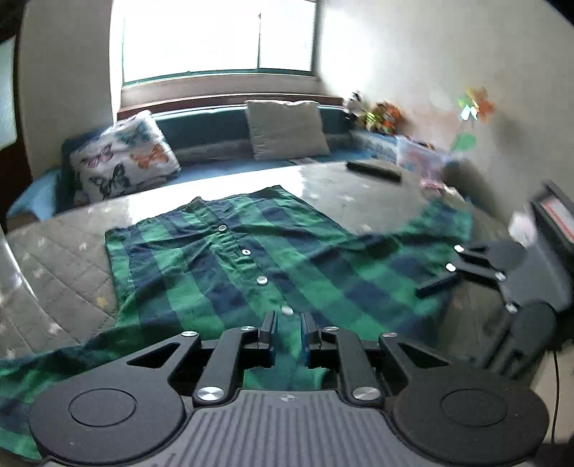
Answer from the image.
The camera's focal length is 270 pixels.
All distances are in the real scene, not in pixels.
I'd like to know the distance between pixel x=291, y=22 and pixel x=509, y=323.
3.189 m.
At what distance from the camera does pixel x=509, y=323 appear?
0.156 m.
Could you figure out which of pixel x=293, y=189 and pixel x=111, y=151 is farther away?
Pixel x=111, y=151.
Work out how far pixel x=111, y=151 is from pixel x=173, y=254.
1.383 m.
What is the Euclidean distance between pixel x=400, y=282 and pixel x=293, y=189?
0.325 m.
